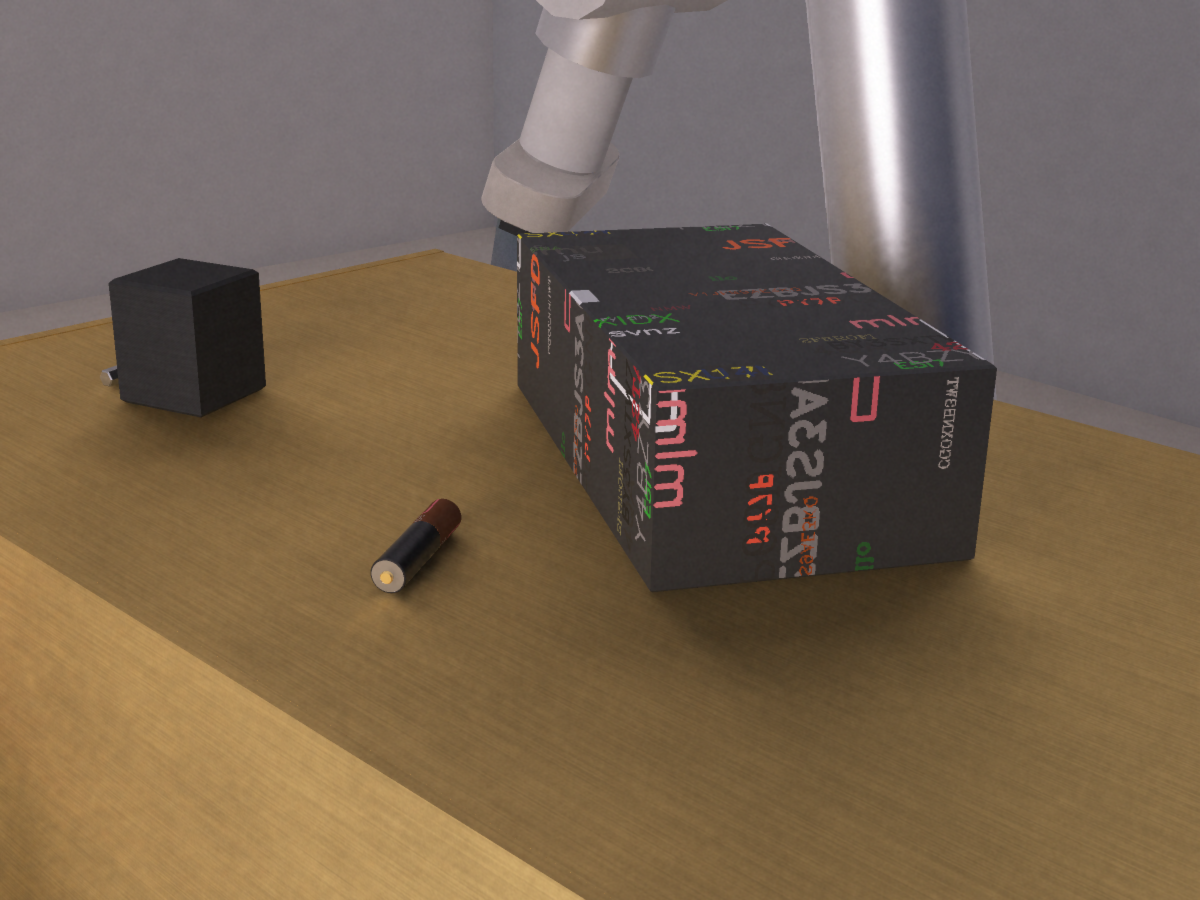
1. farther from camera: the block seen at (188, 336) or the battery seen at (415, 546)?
the block
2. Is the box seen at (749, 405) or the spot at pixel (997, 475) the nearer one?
the box seen at (749, 405)
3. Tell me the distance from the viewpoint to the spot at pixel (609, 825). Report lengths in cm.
31.5 cm
